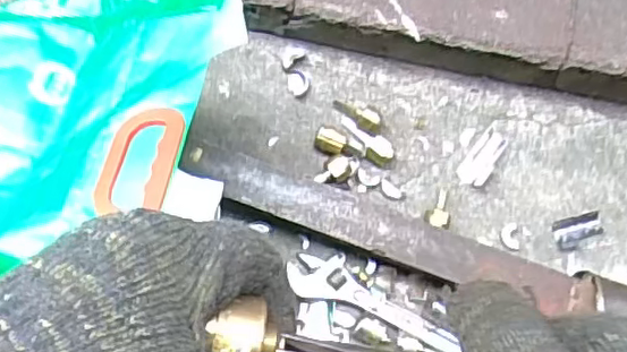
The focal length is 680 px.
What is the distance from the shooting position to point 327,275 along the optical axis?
752mm

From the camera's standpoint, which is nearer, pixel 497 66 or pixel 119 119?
pixel 119 119

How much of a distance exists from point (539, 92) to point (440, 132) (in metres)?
0.128

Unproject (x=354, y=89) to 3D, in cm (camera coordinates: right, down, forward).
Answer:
(4.7, -10.1, 81.6)

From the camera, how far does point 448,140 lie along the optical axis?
2.692 ft

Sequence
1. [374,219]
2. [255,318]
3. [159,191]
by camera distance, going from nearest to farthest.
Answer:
1. [255,318]
2. [159,191]
3. [374,219]

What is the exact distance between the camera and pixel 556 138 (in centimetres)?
83.9

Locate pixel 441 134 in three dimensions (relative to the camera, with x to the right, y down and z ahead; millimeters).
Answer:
(149, -48, 822)

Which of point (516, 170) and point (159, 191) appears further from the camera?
point (516, 170)

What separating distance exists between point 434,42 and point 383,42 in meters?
0.056

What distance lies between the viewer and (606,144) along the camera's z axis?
84.5cm

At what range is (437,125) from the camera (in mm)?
823

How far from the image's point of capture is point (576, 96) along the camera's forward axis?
2.793 ft

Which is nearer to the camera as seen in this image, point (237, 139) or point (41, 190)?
point (41, 190)

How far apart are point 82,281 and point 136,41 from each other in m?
0.430

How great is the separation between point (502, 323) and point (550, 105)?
0.679m

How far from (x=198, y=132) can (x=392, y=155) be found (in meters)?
0.224

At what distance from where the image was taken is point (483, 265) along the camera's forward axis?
0.736m

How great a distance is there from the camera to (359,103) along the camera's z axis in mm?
808

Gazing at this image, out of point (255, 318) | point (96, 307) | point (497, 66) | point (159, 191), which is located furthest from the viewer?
point (497, 66)

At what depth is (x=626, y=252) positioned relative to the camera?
82.7 centimetres

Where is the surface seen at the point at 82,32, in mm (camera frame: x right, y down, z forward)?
(-209, -130, 606)

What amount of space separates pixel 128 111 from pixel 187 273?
0.361 meters
